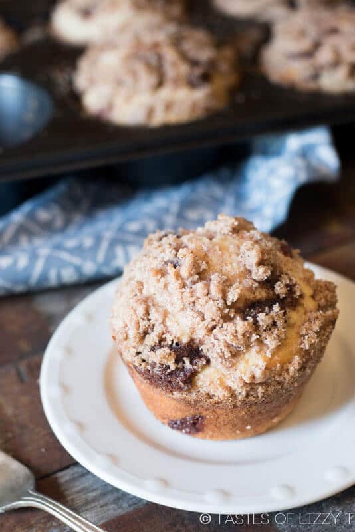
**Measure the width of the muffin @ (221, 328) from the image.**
Approximately 8.6 cm.

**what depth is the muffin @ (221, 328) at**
About 35.4 cm from the camera.

